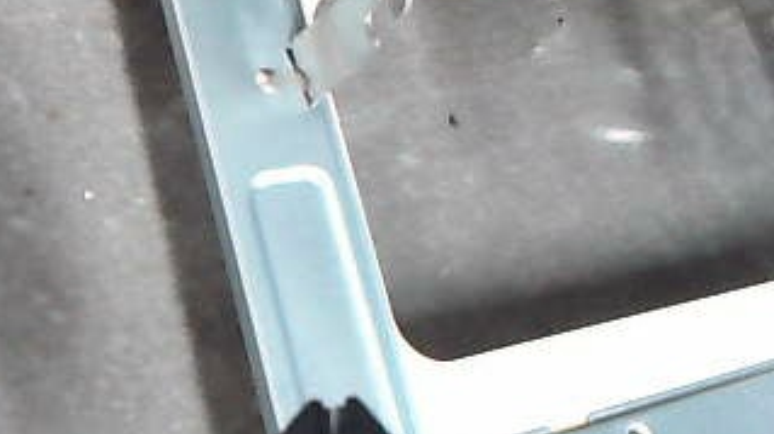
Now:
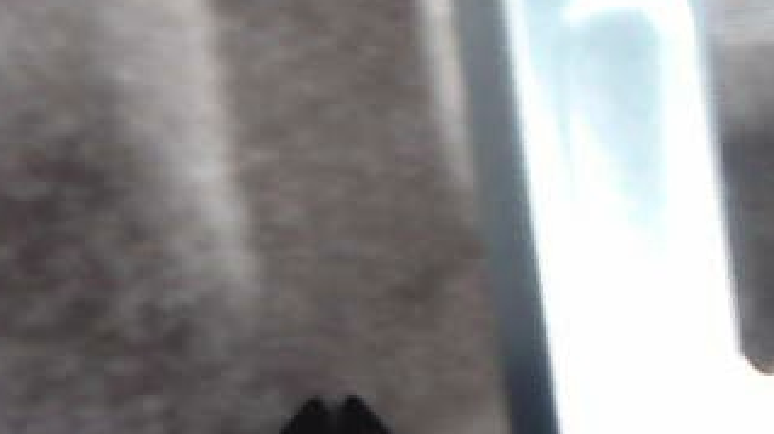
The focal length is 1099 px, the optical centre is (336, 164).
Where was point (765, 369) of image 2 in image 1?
[433, 357]
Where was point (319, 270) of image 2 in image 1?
[227, 340]
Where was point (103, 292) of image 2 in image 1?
[107, 340]
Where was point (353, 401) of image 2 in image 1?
on the gripper
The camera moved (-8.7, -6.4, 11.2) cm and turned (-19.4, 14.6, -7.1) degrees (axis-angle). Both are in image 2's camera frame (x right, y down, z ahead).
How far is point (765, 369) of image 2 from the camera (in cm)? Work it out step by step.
In image 1: (433, 357)
Lens distortion: small
With the camera's turn undone = (433, 357) rotated by (19.4, -14.6, 7.1) degrees = (148, -27)
Parallax in x = 148 - 765 = -617 px
Pixels from centre = 148 - 336 = -188 px
Depth = (focal length · move right - pixels from centre · move ahead) / parallax = (1099 · (-8.7) - (-188) · 11.2) / (-617) = (-9561.3 - (-2105.6)) / (-617) = -7455.7 / (-617) = 12.1 cm
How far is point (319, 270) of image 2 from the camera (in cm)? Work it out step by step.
In image 1: (227, 340)
Lens distortion: small
With the camera's turn undone = (227, 340) rotated by (19.4, -14.6, 7.1) degrees = (-72, -72)
Parallax in x = -72 - 319 = -391 px
Pixels from centre = -72 - 336 = -408 px
Depth = (focal length · move right - pixels from centre · move ahead) / parallax = (1099 · (-8.7) - (-408) · 11.2) / (-391) = (-9561.3 - (-4569.6)) / (-391) = -4991.7 / (-391) = 12.8 cm
